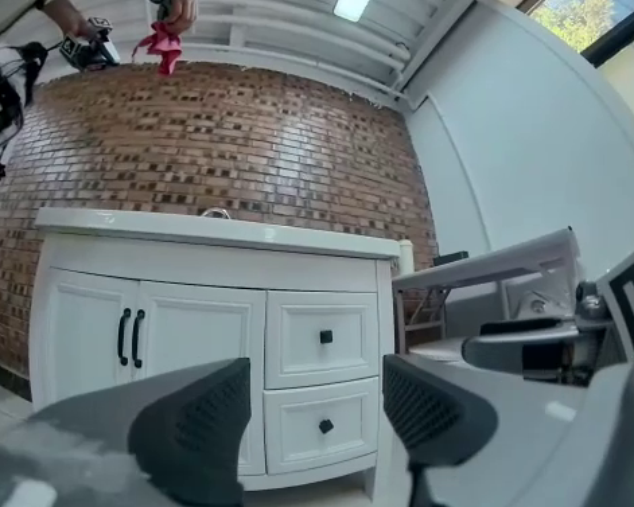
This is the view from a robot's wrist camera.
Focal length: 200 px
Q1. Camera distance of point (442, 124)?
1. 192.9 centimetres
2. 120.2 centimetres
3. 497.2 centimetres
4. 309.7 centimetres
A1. 2

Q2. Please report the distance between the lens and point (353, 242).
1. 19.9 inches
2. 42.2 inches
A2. 1

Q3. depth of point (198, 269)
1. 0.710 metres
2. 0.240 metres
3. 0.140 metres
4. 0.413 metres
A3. 4

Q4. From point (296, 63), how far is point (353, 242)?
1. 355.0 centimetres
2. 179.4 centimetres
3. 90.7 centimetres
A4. 2

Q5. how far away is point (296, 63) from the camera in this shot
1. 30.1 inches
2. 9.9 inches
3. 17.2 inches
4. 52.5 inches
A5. 4

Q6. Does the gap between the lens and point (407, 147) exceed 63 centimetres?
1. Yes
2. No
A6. 1

